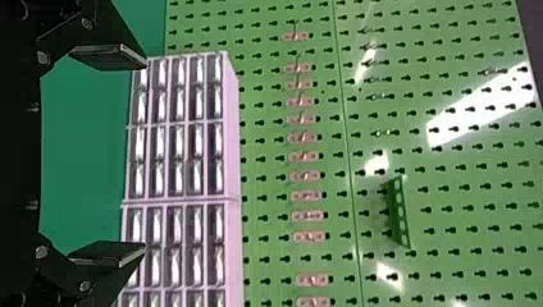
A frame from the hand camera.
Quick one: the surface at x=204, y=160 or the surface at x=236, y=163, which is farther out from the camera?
The surface at x=236, y=163
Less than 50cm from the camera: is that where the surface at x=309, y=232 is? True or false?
False
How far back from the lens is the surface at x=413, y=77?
73.3cm
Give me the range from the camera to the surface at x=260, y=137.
73.1cm
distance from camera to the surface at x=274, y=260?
66.7cm
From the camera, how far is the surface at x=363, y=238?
66.2cm
